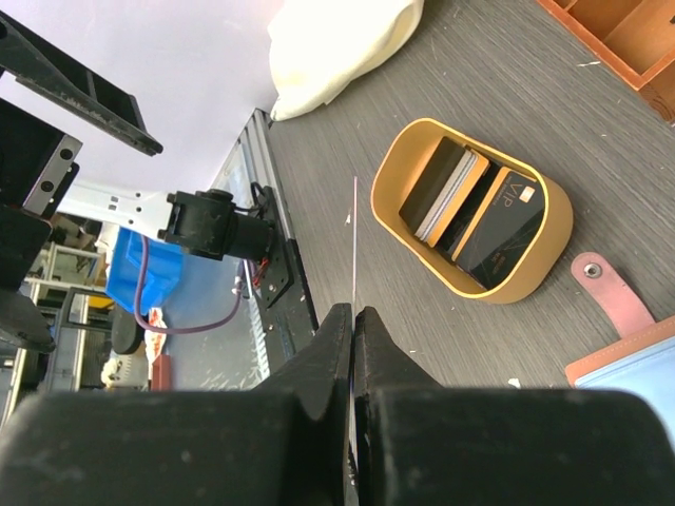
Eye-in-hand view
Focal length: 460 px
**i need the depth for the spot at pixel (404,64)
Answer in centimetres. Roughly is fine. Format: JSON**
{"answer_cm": 52}

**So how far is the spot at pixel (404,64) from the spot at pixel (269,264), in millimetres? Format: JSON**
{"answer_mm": 321}

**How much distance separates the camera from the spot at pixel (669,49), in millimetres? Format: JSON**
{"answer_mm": 279}

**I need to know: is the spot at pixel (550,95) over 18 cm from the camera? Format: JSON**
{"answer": true}

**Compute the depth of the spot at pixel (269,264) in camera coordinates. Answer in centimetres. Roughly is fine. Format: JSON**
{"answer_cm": 66}

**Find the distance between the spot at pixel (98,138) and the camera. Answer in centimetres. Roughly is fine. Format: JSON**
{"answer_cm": 82}

